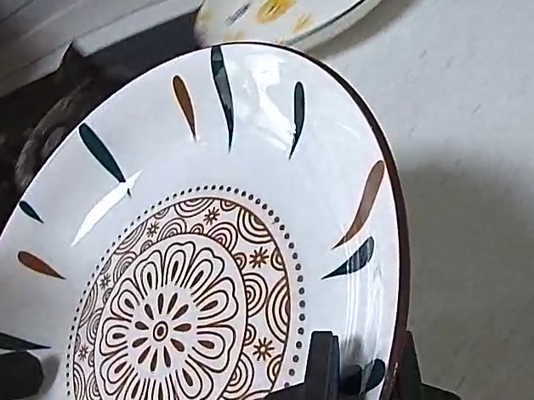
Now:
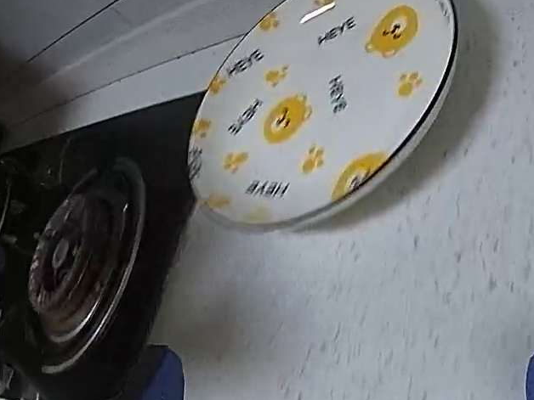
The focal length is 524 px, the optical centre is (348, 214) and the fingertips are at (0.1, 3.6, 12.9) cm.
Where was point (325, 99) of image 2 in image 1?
out of view
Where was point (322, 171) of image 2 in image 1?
[309, 27]
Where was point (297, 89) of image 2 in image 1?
out of view
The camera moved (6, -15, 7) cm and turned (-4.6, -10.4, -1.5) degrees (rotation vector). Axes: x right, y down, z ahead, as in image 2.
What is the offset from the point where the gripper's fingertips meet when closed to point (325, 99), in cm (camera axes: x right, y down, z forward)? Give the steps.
In image 1: out of view, so can't triangulate
Depth ≈ 33.9 cm
Right of the camera ≈ -1.5 cm
Down from the camera ≈ -7.6 cm
From the fingertips = (right, down, depth) - fingertips = (-1.5, -7.6, 33.9) - (0.1, 3.6, 12.9) = (-1.6, -11.2, 21.0) cm
Between the fingers? no
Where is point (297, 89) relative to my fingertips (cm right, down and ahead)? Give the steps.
In image 1: out of view, so can't triangulate
Depth ≈ 35.7 cm
Right of the camera ≈ -3.5 cm
Down from the camera ≈ -8.8 cm
From the fingertips = (right, down, depth) - fingertips = (-3.5, -8.8, 35.7) - (0.1, 3.6, 12.9) = (-3.6, -12.4, 22.8) cm
Between the fingers? no
